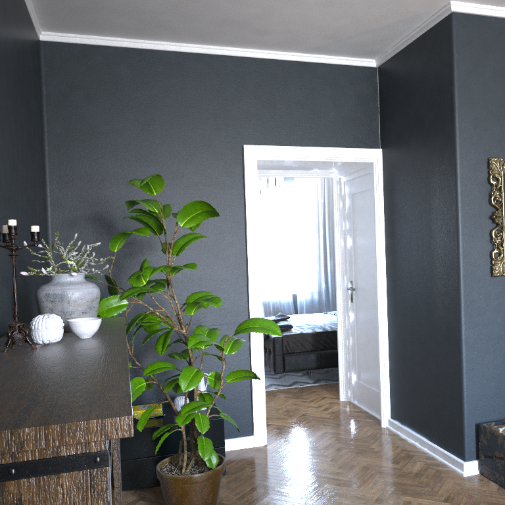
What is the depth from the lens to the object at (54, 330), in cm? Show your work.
Opposite edges: (30, 326), (100, 326)
Actual size across the line of sight ≈ 24.9 cm
Size in pixels = 100 - 30 = 70 px
Focal length ≈ 580 px
Distance = focal length × actual size / size in pixels = 580 × 24.9 / 70 = 206.3 cm
